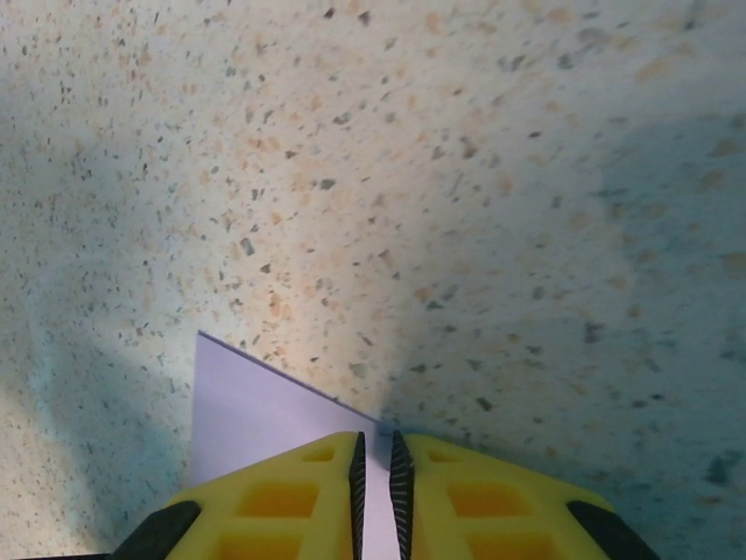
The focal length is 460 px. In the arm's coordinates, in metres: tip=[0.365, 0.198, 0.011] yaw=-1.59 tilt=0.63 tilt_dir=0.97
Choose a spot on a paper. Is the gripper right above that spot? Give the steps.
Paper: pixel (252, 413)
Going straight down, the gripper lands at: (389, 447)
Offset right in the image ≈ -0.041 m
Offset up in the image ≈ -0.002 m
Image right, in the arm's axes = (cos(yaw), sin(yaw)) = (cos(-1.59), sin(-1.59)) = (-0.019, -1.000)
Image up, in the arm's axes = (-sin(yaw), cos(yaw)) = (1.000, -0.019)
Move = offset right × image right + offset up × image up = -0.041 × (-0.019, -1.000) + (-0.002) × (1.000, -0.019) = (-0.001, 0.041) m
Target = tip + move = (0.365, 0.198) + (-0.001, 0.041) = (0.364, 0.239) m
Distance to move = √((-0.001)² + 0.041²) = 0.041 m
Lined up (within 0.02 m)? 0.041 ≥ 0.02, so no
